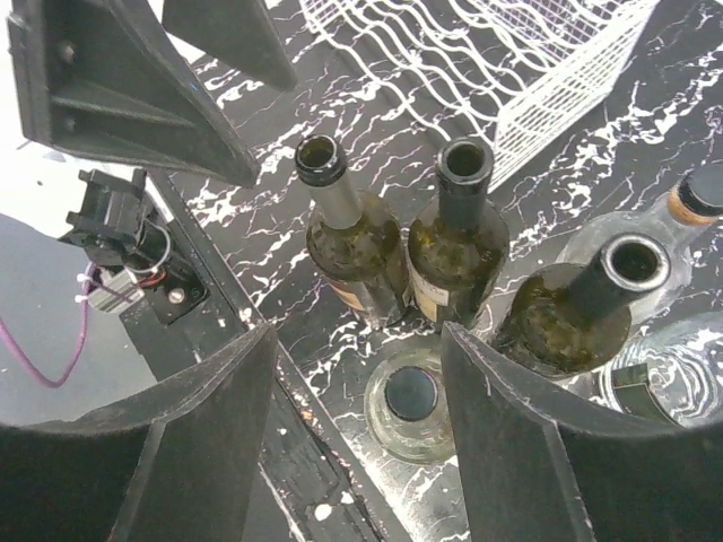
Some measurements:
**Wedging a spacer between the dark green wine bottle at (566, 324) and the black cap at (410, 390), should it be placed just right or left of the black cap at (410, 390) in the image?**
Right.

**If a strip of tape covers one side edge of the picture far enough to hide the dark green wine bottle at (566, 324) but not the black cap at (410, 390), which edge is it on: left or right?**
Right.

